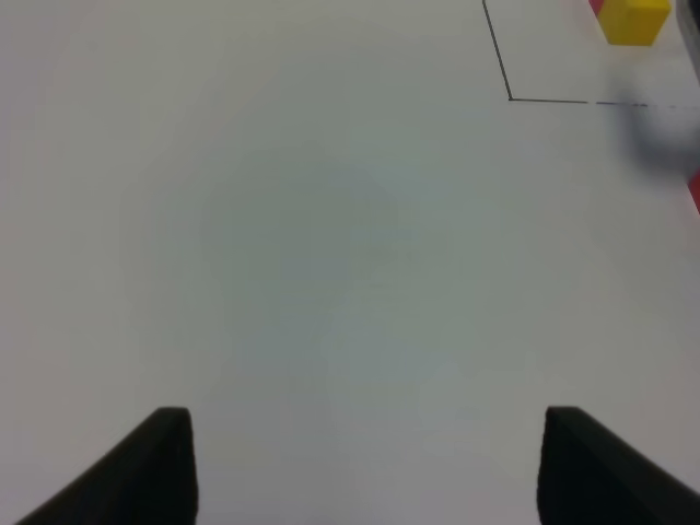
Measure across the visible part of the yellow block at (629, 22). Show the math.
Actual span ≈ 4.8 cm
Endpoints: (599, 22), (663, 22)
Span in pixels = 663 - 599 = 64 px
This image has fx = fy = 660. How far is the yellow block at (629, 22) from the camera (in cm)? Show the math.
Distance = focal length * actual span / span in pixels = 660 * 4.8 / 64 = 49.5 cm
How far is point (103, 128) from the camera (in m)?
0.440
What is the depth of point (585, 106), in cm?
47.9
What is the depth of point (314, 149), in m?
0.438
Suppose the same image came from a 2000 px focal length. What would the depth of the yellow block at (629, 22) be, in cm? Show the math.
Distance = focal length * actual span / span in pixels = 2000 * 4.8 / 64 = 150.0 cm
